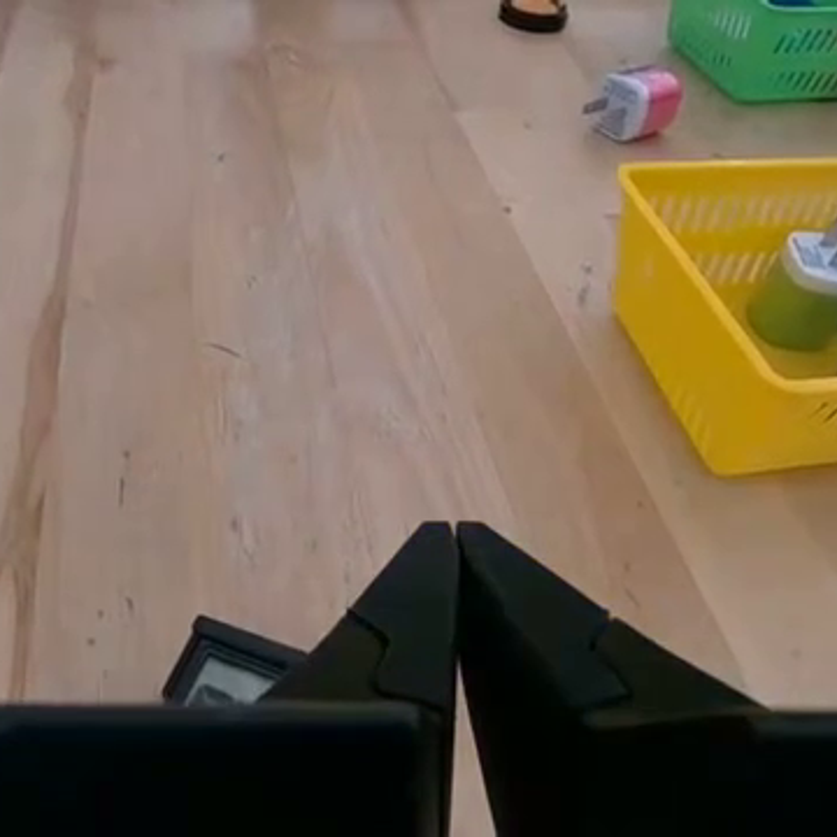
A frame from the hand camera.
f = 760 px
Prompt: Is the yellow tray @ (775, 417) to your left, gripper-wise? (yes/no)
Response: no

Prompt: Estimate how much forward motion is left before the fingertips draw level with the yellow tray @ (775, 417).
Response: roughly 0.107 metres

